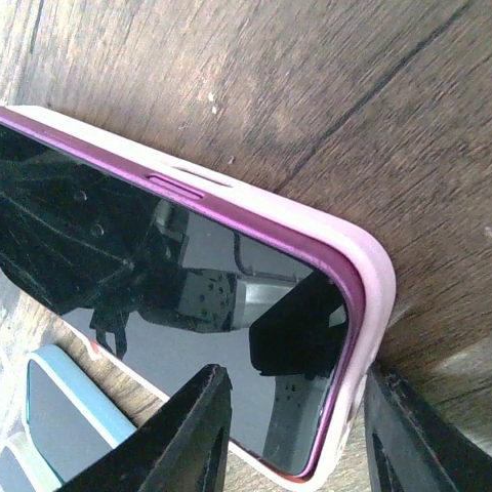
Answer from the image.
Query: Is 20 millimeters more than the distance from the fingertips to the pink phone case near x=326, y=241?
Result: No.
